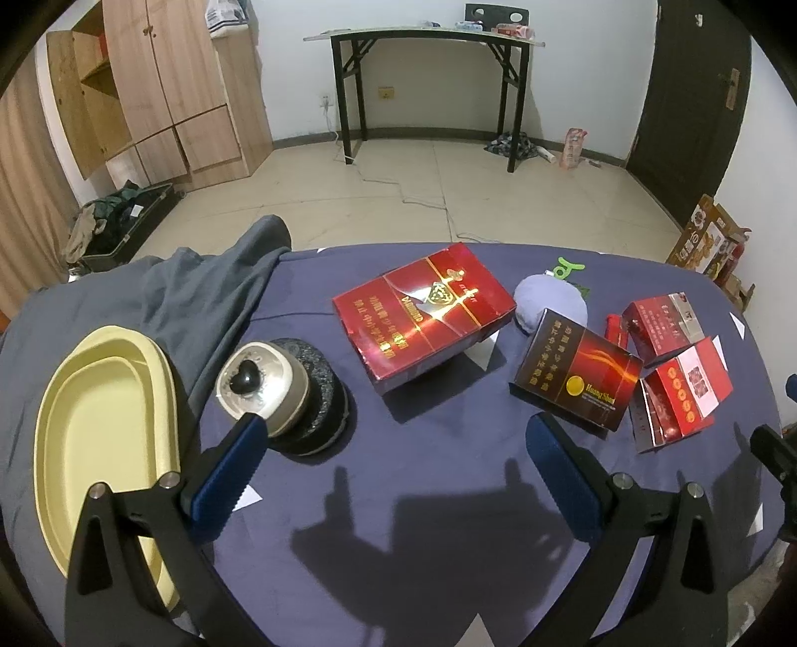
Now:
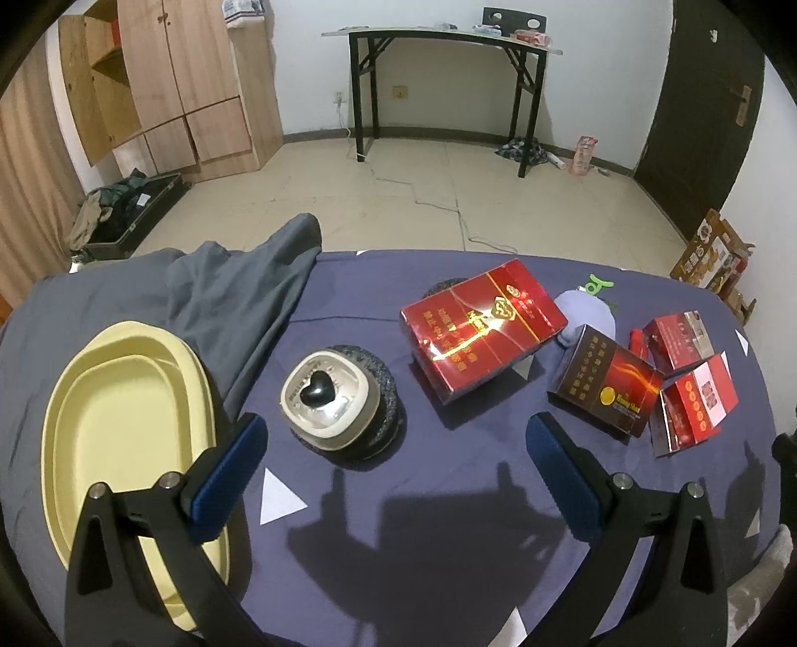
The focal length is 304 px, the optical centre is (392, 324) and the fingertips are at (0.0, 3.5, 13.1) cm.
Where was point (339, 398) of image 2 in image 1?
[265, 386]
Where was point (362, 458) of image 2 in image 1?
[310, 451]
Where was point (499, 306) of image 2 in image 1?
[437, 291]
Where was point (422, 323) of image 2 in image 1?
[352, 311]
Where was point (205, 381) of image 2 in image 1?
[171, 379]
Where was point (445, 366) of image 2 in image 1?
[372, 354]
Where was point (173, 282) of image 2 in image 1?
[147, 287]
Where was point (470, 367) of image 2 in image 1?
[399, 354]
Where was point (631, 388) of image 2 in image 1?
[602, 377]
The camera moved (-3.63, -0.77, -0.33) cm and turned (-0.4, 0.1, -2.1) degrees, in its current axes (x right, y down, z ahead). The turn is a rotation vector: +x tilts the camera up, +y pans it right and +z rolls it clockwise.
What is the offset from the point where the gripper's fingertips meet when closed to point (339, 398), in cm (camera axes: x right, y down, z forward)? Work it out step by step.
In image 1: (265, 386)
Lens distortion: too large to triangulate
Depth by eye ~ 13.1 cm
Right of the camera ~ -2.4 cm
Down from the camera ~ 3.3 cm
From the fingertips = (right, down, depth) - fingertips = (-2.4, 3.3, 13.1) - (0.0, 3.5, 13.1) = (-2.4, -0.2, 0.0) cm
If I closed now, would that point be between the fingertips? maybe
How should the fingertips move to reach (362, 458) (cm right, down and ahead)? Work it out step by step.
In image 1: (310, 451)
Lens distortion: too large to triangulate
Depth by eye ~ 15.7 cm
Right of the camera ~ -1.7 cm
Down from the camera ~ 7.4 cm
From the fingertips = (right, down, depth) - fingertips = (-1.7, 7.4, 15.7) - (0.0, 3.5, 13.1) = (-1.7, 3.9, 2.6) cm
If I closed now, would that point be between the fingertips? no
